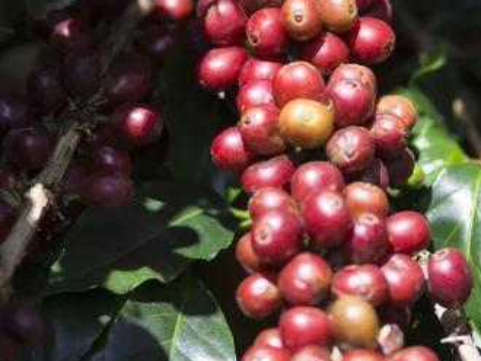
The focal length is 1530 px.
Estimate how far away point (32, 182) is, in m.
0.426
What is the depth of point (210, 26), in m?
0.457
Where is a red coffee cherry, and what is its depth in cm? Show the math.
Location: (449, 278)
Edges: (443, 248), (455, 307)
Size in the image = √((455 - 443)² + (307 - 248)²) = 60 px
True size ≈ 1.6 cm
Depth = focal length · true size / size in the image = 1530 · 1.6 / 60 = 40.8 cm
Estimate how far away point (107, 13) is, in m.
0.485
